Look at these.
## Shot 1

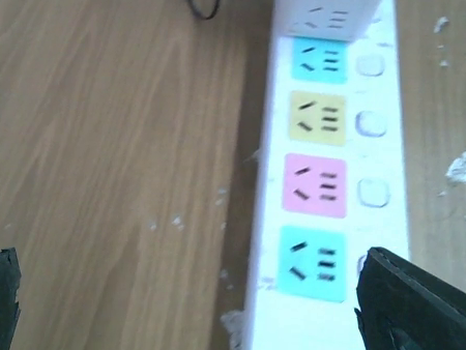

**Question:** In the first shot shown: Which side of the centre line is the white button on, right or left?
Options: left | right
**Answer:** right

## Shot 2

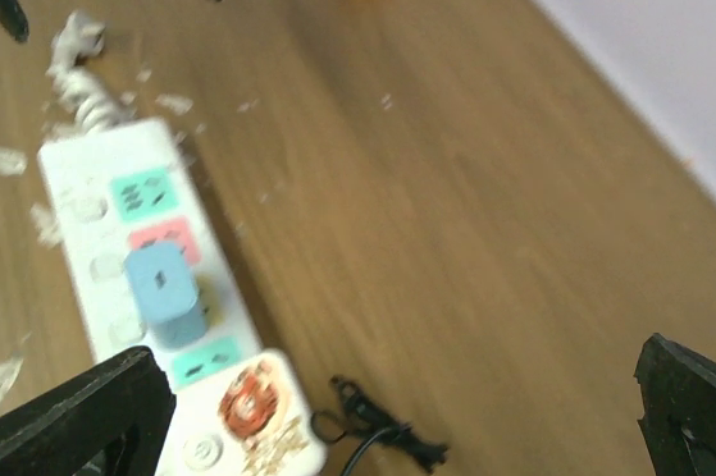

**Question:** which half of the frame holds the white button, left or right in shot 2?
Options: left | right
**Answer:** left

